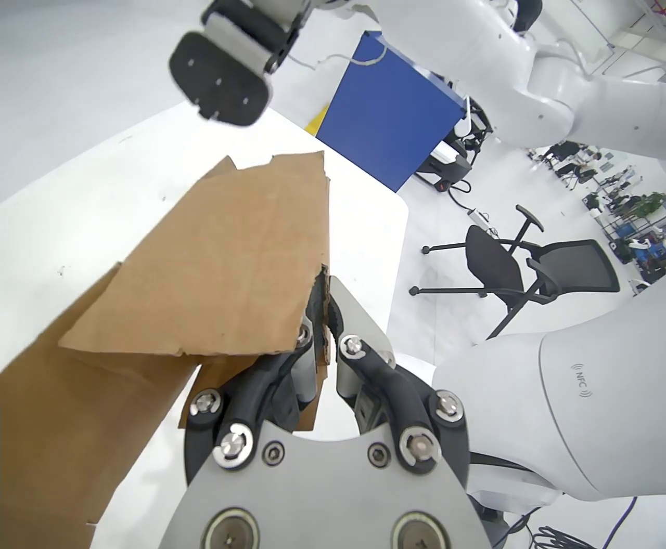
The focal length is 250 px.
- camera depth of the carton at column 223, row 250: 8.8 centimetres
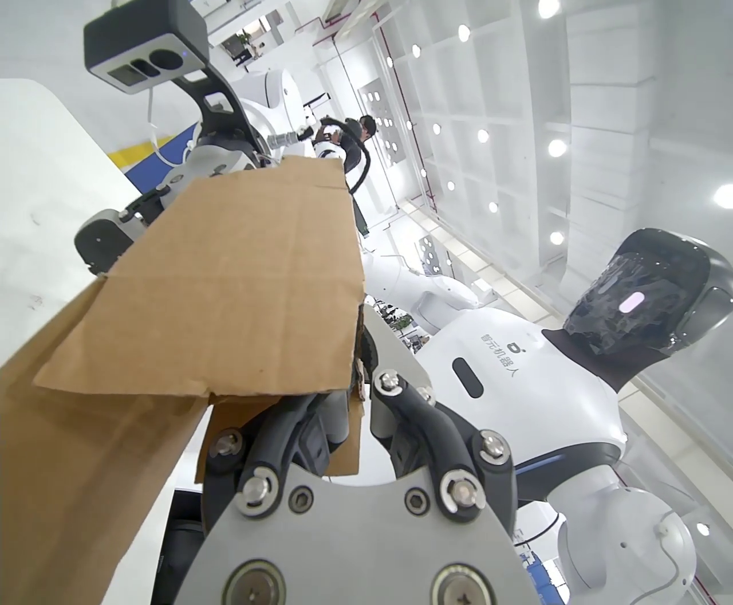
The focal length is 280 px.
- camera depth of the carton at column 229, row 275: 8.8 centimetres
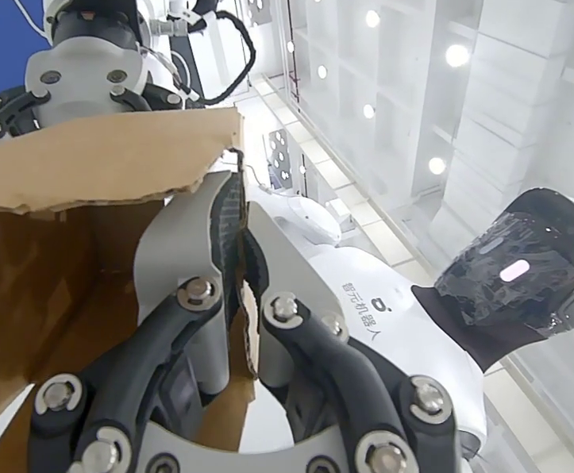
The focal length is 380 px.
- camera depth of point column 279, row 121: 768.9 centimetres
